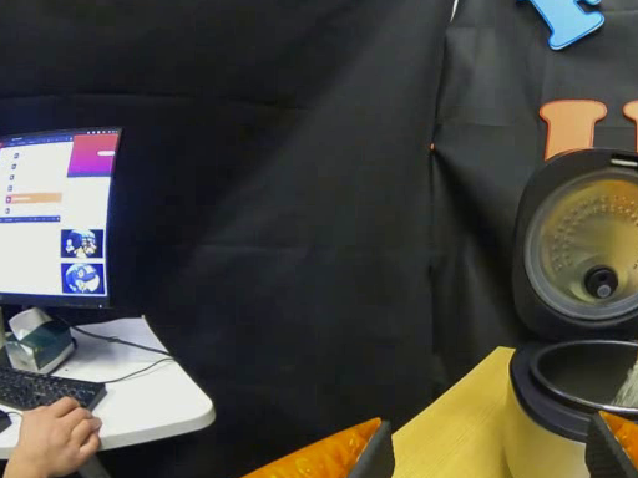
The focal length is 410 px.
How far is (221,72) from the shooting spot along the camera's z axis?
76.4 cm

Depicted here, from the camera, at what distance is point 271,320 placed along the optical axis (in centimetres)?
84.8

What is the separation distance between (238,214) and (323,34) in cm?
49.8

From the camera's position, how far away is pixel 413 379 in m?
0.93

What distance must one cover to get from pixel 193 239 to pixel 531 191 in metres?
0.67

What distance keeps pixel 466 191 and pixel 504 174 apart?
0.10m

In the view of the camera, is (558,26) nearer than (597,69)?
No

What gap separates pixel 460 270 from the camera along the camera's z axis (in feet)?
2.89

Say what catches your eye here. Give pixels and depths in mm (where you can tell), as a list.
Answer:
- rice cooker (570, 454): 204 mm
- small white desk (121, 405)
- monitor (28, 212)

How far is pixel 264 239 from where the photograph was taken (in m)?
0.84

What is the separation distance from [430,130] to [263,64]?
0.46 meters

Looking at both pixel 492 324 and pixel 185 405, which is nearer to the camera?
pixel 185 405

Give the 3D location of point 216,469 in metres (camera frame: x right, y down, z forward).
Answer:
(-0.323, 0.597, 0.799)

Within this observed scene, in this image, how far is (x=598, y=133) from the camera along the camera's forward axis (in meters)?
0.65

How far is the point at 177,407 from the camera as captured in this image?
0.45 meters

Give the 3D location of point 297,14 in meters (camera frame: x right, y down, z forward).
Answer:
(-0.115, -0.578, 0.795)

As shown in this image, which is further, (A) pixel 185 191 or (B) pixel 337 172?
(B) pixel 337 172

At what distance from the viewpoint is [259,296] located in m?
0.84
